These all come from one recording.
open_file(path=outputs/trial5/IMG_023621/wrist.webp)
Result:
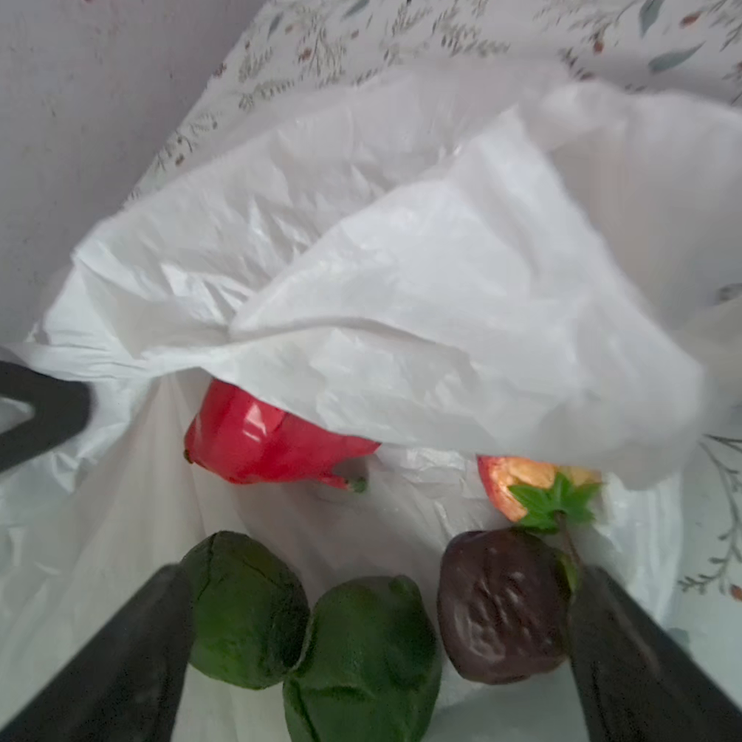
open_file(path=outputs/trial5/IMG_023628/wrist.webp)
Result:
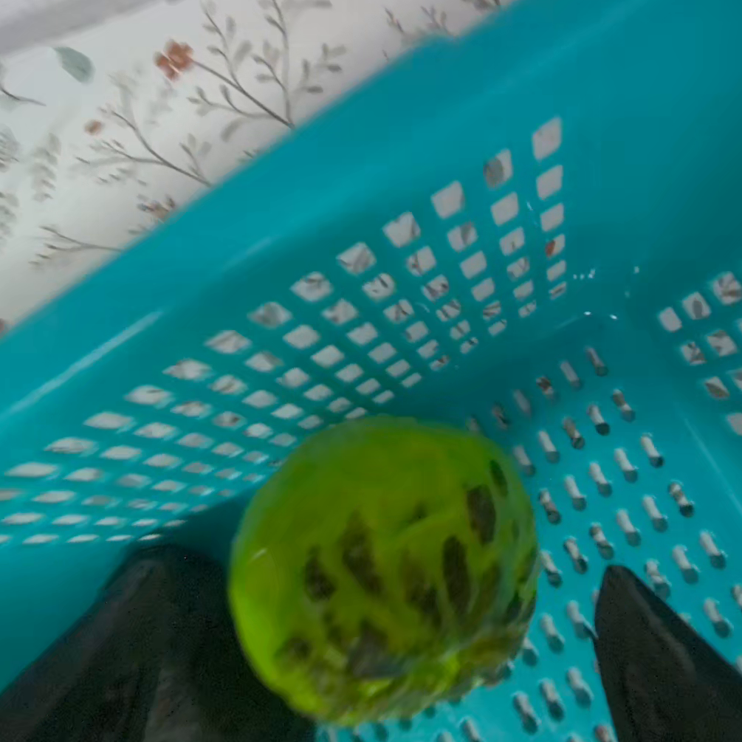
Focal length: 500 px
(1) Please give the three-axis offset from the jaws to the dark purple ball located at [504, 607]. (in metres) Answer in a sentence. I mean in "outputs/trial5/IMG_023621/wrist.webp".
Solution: Measured from the fingertips in the gripper frame, the dark purple ball located at [504, 607] lies 0.049 m right, 0.095 m down and 0.062 m forward.
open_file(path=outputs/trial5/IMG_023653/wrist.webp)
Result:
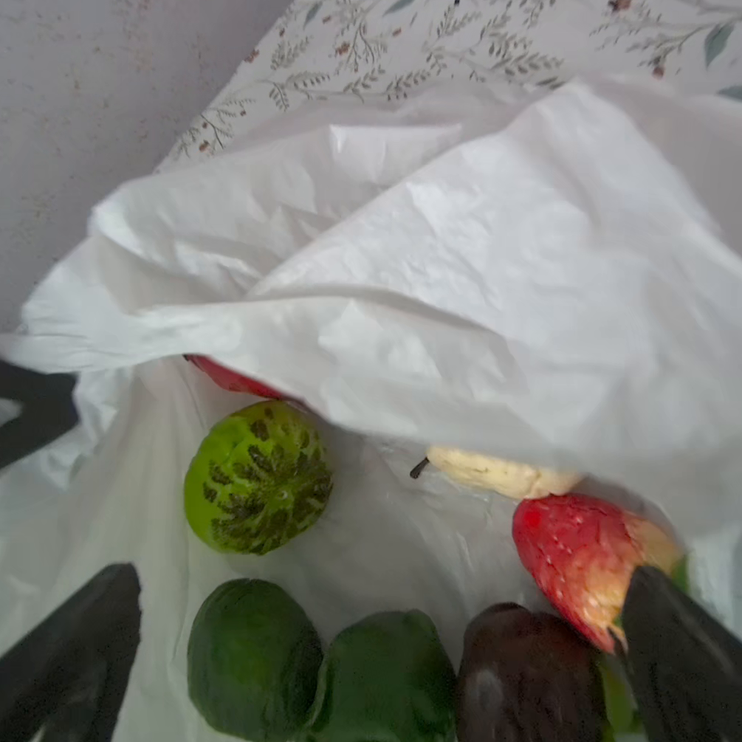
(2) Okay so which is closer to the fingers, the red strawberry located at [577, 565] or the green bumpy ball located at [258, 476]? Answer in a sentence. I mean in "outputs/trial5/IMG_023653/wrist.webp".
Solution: Of the red strawberry located at [577, 565] and the green bumpy ball located at [258, 476], the one the claw is nearest to is the red strawberry.
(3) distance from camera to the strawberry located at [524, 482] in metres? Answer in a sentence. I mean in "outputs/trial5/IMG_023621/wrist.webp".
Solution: The strawberry located at [524, 482] lies at roughly 0.213 m from the camera.
